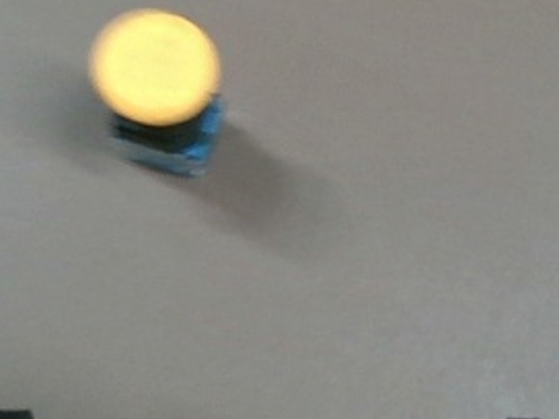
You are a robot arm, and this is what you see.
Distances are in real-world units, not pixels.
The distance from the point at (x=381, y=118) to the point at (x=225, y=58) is 71 millimeters.
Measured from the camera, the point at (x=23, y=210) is 321 millimeters away.
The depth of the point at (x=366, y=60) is 342 millimeters.
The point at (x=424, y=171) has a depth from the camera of 334 millimeters.
